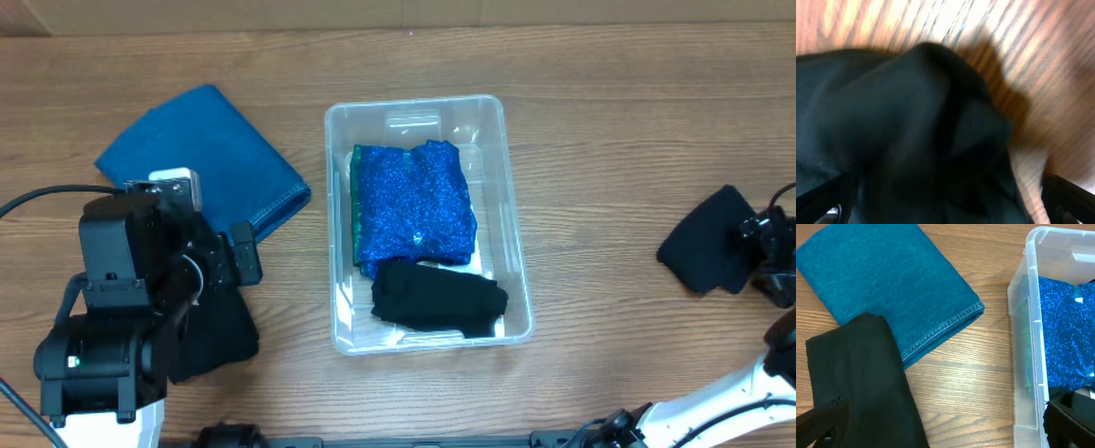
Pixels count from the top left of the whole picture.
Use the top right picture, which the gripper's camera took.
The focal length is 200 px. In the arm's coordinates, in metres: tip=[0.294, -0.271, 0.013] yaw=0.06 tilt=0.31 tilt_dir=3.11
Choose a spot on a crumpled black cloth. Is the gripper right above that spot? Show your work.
Crumpled black cloth: pixel (894, 137)
Spot straight below the gripper: (953, 174)
Error right in the image ≈ -0.030 m
Error up in the image ≈ 0.017 m
Image right, in the arm's axes = (cos(yaw), sin(yaw)) = (cos(0.06), sin(0.06)) = (0.998, 0.060)
Image up, in the arm's axes = (-sin(yaw), cos(yaw)) = (-0.060, 0.998)
Move = error right × image right + error up × image up = -0.030 × (0.998, 0.060) + 0.017 × (-0.060, 0.998) = (-0.031, 0.015) m
New position = tip + move = (0.294, -0.271) + (-0.031, 0.015) = (0.263, -0.256) m
Distance to move = √((-0.031)² + 0.015²) = 0.034 m
Lined up (within 0.02 m)? 0.034 ≥ 0.02, so no
